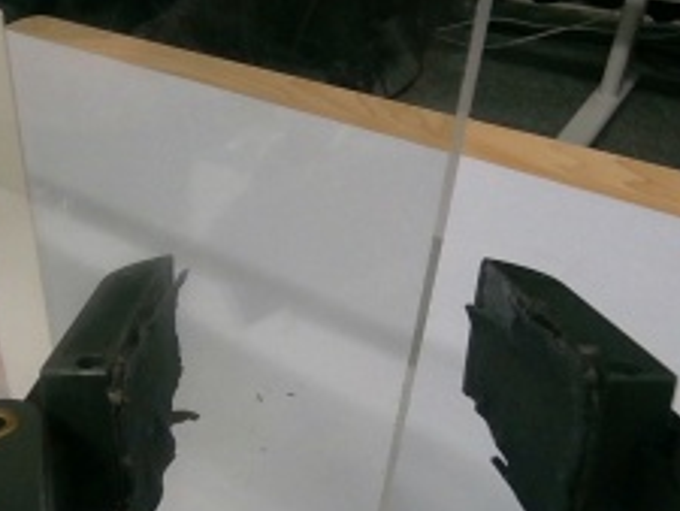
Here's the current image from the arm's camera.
Query: what depth is the spot at (479,452) at
Result: 9.7 inches
Query: what depth is the spot at (518,436) at
Result: 3.5 inches
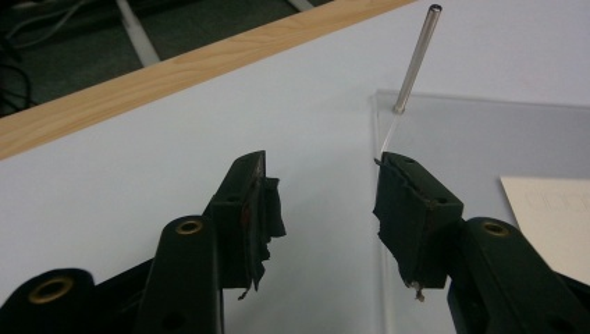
Query: what depth is the spot at (67,85) at
Result: 47.2 inches
Query: what depth is the spot at (145,130) at
Result: 7.8 inches
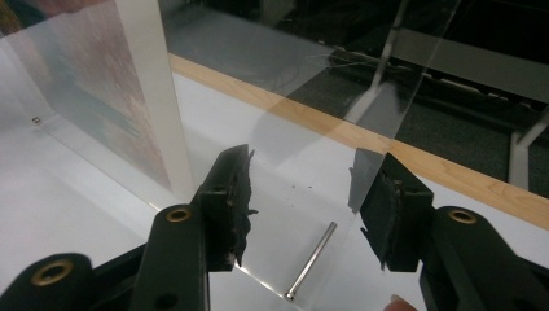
Query: what depth is the spot at (64,241) at
Result: 8.4 inches
Query: what depth is the spot at (23,261) at
Result: 7.9 inches
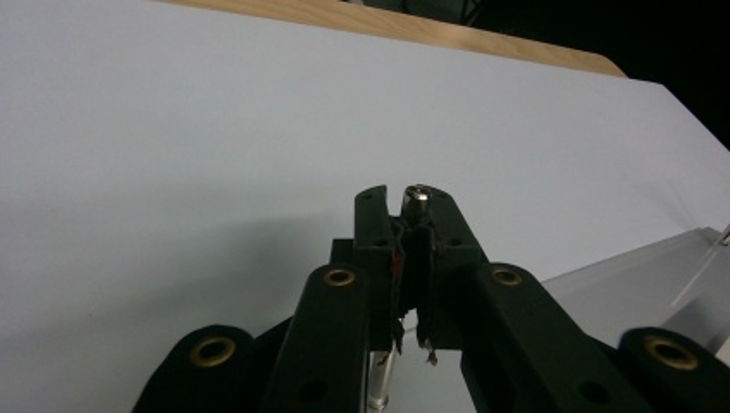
Query: what depth is the spot at (33,324) at
Result: 3.7 inches
Query: what depth is the spot at (586,190) at
Result: 9.8 inches
